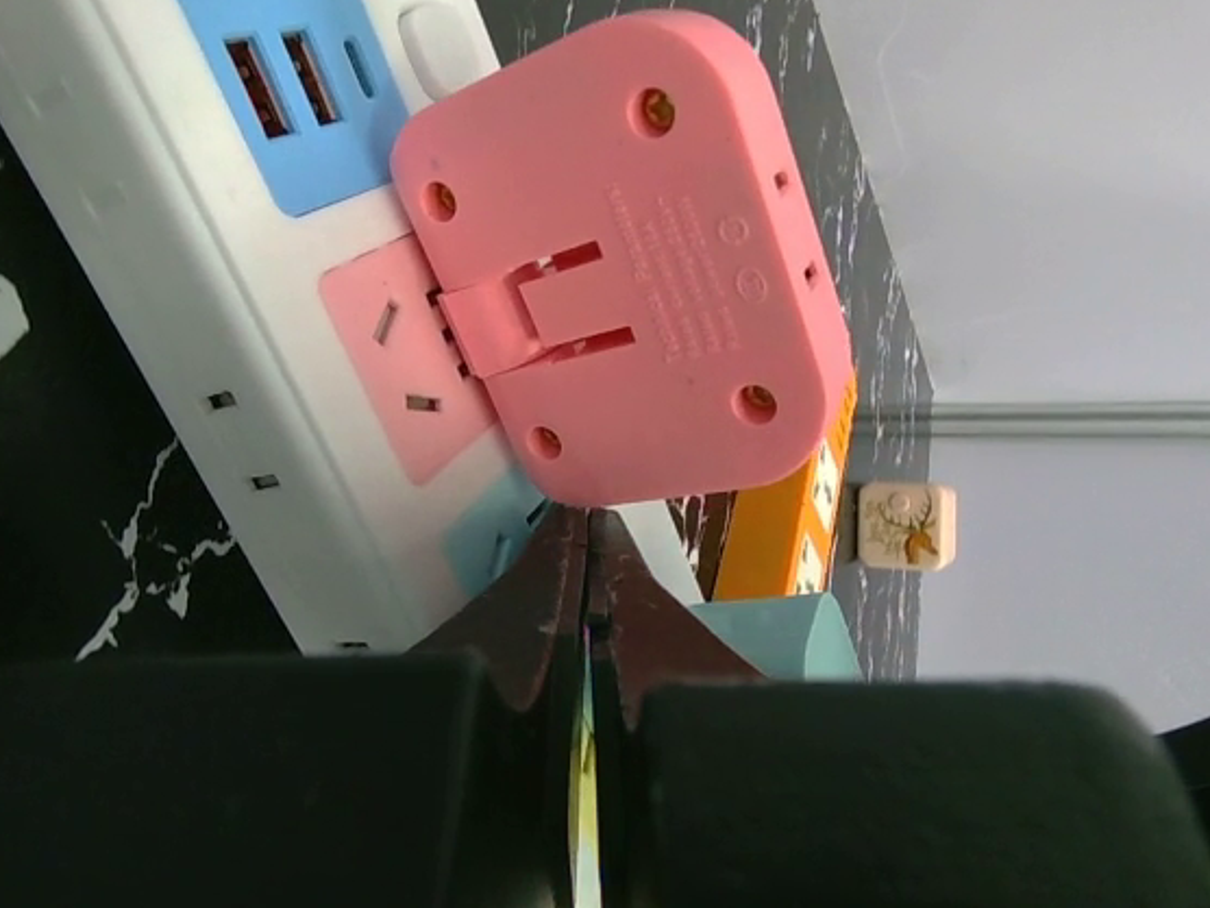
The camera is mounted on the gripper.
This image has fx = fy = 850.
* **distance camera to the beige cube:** 554 mm
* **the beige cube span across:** 63 mm
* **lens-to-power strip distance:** 103 mm
